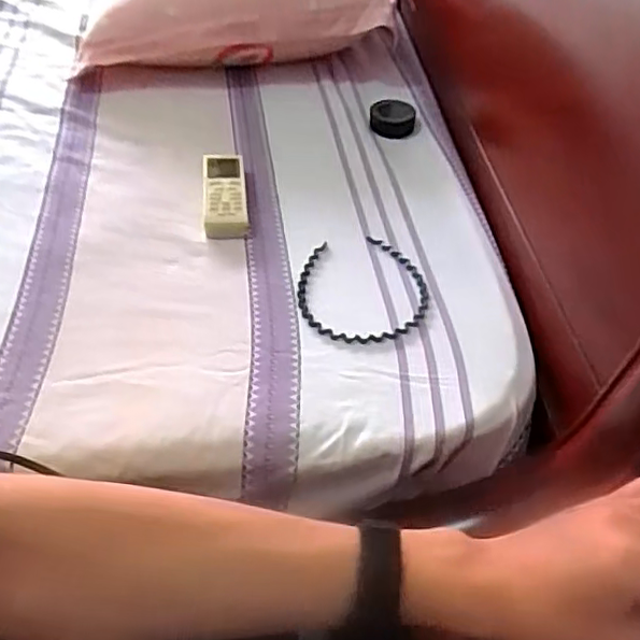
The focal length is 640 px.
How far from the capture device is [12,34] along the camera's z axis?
986 mm

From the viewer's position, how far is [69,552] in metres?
0.290

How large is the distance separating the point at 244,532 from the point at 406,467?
203 millimetres

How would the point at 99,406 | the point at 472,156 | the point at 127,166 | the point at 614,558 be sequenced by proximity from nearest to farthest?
the point at 614,558, the point at 99,406, the point at 127,166, the point at 472,156

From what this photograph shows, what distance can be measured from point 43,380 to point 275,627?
12.23 inches

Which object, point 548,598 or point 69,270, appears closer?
point 548,598

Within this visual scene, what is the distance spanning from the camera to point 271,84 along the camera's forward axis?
0.944m

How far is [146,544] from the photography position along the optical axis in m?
0.299

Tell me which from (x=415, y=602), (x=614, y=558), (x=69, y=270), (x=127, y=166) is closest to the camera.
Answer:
(x=614, y=558)

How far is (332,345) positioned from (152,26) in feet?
1.857

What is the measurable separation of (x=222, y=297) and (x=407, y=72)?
58.8 cm

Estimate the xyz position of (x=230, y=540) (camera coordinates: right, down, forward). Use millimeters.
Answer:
(-44, 109, 312)

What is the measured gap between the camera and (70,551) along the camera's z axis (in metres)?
0.290

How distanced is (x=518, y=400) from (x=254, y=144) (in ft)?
1.719

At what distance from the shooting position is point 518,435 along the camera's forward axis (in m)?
0.529

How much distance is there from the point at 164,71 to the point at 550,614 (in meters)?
0.825

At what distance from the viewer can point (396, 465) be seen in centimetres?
49.0

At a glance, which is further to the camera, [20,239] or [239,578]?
[20,239]

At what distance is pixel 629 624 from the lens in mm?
286

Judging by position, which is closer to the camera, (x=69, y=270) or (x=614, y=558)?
(x=614, y=558)

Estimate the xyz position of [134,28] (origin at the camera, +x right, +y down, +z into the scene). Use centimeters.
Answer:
(-24.1, -38.2, 89.2)

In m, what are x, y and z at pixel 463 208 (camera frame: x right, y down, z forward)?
(0.187, -0.144, 0.829)

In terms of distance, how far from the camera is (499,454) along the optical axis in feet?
1.718
